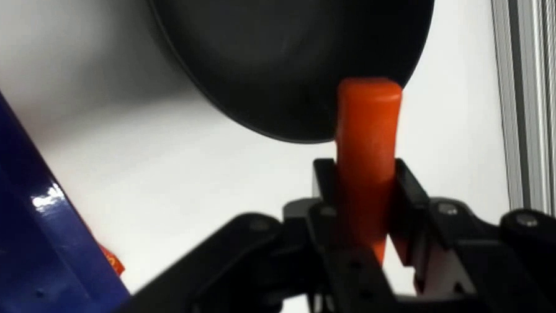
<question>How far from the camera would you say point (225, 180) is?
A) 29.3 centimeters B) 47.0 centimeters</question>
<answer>A)</answer>
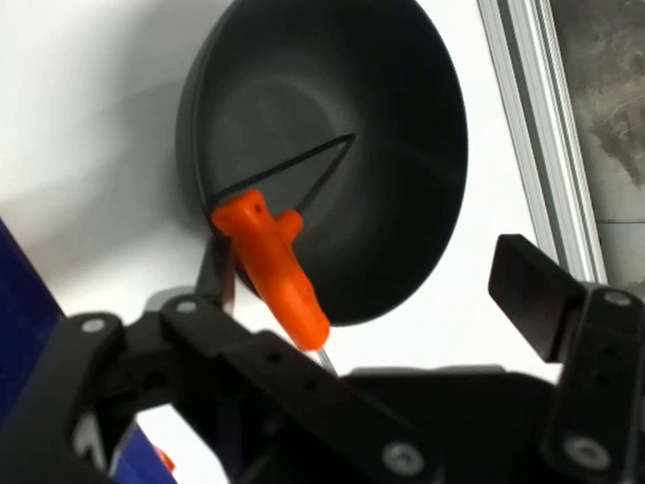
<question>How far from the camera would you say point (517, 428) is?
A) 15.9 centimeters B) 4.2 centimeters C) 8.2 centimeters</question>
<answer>C)</answer>
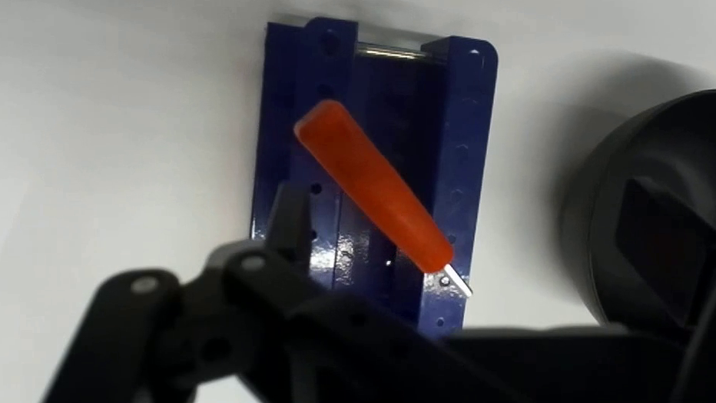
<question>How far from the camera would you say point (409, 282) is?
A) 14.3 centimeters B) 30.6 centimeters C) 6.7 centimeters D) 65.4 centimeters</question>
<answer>B)</answer>
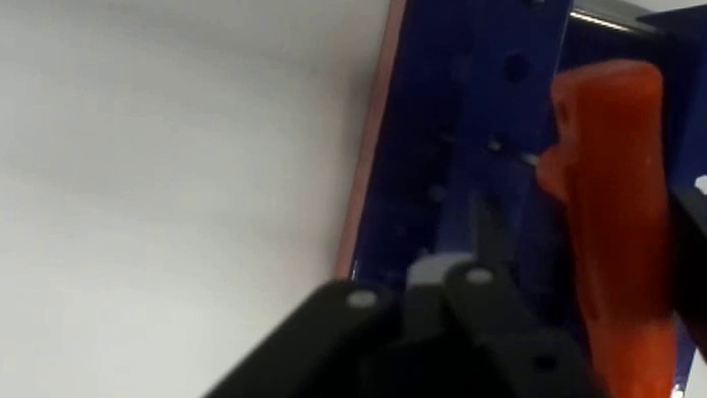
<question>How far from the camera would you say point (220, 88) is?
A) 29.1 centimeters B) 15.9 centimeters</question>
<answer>A)</answer>
